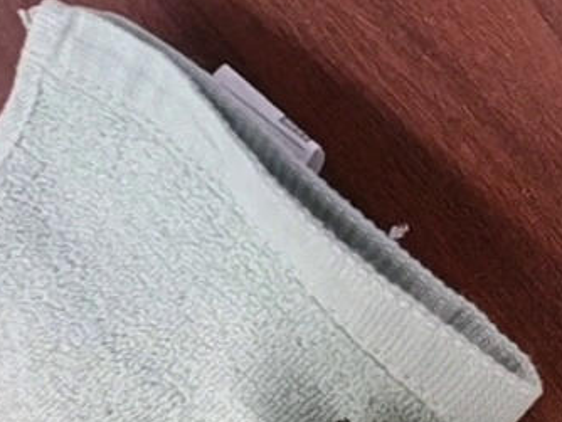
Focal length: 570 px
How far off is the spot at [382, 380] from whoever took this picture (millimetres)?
approx. 113 mm
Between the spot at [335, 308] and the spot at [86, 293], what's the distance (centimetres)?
approx. 6.0 cm
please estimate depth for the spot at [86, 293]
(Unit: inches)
approx. 5.2 in
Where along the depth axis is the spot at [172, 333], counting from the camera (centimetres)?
approx. 12.6 cm
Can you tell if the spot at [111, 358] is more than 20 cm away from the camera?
no
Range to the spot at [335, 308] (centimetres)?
approx. 11.6 cm
